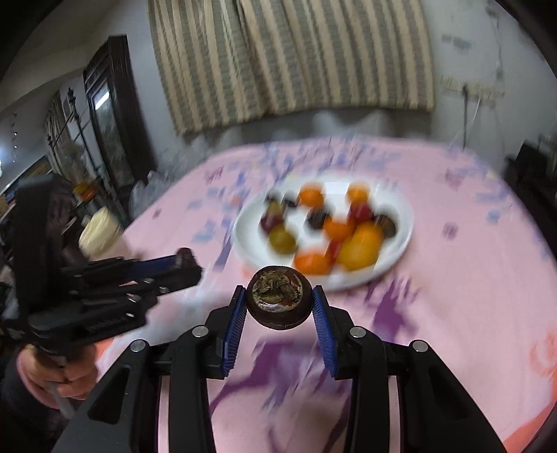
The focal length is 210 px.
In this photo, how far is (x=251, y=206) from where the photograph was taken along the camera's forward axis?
0.354 metres

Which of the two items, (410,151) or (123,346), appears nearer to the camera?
(123,346)

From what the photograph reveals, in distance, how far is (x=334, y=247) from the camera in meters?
0.238

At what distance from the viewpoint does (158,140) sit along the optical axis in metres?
1.292

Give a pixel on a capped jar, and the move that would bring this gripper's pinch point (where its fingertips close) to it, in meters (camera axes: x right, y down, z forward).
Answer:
(100, 230), offset (-0.288, -0.048, 0.124)

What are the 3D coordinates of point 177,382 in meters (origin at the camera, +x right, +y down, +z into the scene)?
(-0.031, 0.044, 0.049)

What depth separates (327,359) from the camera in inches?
2.95

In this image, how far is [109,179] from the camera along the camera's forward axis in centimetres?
141.8

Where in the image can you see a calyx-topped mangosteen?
[279,296]

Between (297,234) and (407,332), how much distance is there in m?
0.201

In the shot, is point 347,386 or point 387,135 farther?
point 387,135

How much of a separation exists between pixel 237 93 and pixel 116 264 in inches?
37.71

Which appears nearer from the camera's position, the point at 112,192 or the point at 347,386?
the point at 347,386

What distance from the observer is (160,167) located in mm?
1465

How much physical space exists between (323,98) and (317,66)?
0.168m

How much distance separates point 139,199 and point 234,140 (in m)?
0.666

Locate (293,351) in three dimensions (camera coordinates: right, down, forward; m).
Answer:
(0.013, 0.109, 0.185)

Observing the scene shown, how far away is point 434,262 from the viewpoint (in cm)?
21.7

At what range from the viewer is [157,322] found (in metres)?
0.237
